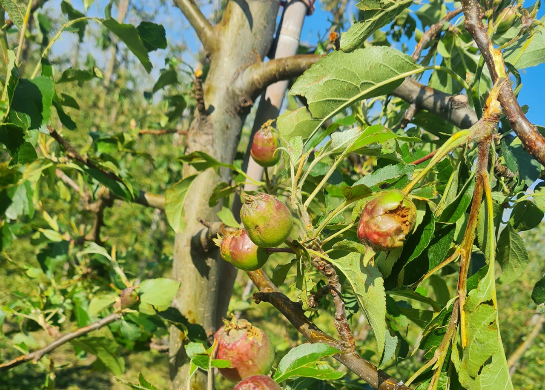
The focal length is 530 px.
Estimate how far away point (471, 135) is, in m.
0.318
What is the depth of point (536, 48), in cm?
41.9
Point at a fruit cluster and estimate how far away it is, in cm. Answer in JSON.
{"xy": [256, 232], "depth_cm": 32.9}
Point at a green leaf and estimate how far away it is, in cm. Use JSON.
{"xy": [351, 78], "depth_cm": 37.4}
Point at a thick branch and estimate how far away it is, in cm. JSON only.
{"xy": [437, 102], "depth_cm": 49.3}
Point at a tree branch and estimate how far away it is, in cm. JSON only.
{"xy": [112, 175], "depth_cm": 64.2}
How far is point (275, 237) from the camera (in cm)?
33.0
